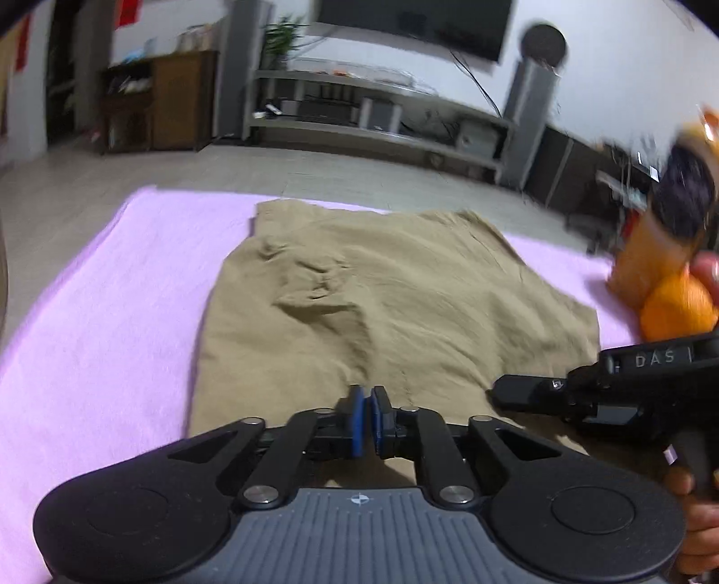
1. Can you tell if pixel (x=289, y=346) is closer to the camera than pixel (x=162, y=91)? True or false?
True
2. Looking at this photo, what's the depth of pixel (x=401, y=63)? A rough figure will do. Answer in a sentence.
It's roughly 1.6 m from the lens.
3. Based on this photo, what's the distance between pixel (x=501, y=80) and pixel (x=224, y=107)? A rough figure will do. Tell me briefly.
Straight line: 1.8 m.
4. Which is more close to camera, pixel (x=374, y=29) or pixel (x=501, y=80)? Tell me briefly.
Closer: pixel (x=374, y=29)
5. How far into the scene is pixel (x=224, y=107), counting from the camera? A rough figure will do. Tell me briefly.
Depth: 1.6 m.
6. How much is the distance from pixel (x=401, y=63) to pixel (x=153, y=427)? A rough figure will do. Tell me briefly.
Roughly 2.3 m.
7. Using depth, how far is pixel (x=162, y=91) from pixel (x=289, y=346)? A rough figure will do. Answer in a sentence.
It comes to 2.1 m.
